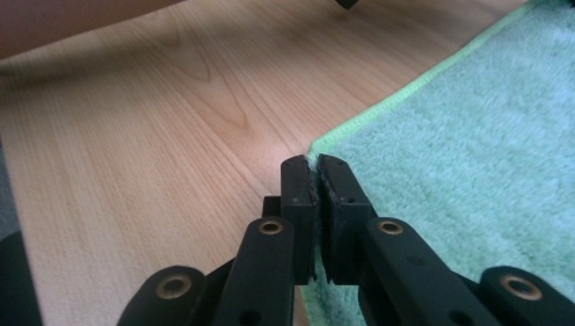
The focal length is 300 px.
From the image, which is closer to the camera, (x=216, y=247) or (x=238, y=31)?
(x=216, y=247)

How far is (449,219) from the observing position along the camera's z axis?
0.094 metres

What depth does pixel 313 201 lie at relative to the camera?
78 mm

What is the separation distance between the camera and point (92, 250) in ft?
0.364

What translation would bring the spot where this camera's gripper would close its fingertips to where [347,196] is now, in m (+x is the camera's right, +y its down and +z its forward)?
(0.007, 0.000, -0.034)

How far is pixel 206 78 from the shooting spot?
16.0 cm

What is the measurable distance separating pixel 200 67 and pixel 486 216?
0.151 m

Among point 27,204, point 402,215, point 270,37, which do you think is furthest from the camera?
point 270,37

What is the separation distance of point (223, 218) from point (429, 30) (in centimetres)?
16.3

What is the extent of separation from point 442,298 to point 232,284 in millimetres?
37

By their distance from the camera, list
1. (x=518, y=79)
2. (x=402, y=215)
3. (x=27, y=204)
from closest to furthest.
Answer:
(x=402, y=215) < (x=27, y=204) < (x=518, y=79)

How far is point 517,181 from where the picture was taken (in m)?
0.101

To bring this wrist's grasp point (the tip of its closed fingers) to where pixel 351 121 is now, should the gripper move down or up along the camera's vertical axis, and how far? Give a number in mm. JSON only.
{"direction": "up", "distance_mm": 27}

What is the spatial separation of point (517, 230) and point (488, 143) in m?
0.038

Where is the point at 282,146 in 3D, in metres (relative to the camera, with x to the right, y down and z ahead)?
(-0.002, -0.008, 0.135)

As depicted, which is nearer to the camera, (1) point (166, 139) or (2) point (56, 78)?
(1) point (166, 139)

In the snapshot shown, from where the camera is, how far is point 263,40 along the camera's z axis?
0.580 ft

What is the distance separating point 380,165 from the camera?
0.357 ft

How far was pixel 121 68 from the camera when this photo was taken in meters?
0.167

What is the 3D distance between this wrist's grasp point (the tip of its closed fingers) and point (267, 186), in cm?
2.0

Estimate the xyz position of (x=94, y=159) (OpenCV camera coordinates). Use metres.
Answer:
(-0.088, -0.002, 0.134)

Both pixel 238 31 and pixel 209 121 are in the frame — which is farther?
pixel 238 31

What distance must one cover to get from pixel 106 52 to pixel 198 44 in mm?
56

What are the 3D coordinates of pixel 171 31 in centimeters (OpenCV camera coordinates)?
(-7.2, -8.3, 18.4)

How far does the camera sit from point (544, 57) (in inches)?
6.22

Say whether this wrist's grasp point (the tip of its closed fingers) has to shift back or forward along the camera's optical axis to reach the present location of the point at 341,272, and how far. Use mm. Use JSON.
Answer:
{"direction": "back", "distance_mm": 36}

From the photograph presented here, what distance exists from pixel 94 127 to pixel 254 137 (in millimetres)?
80
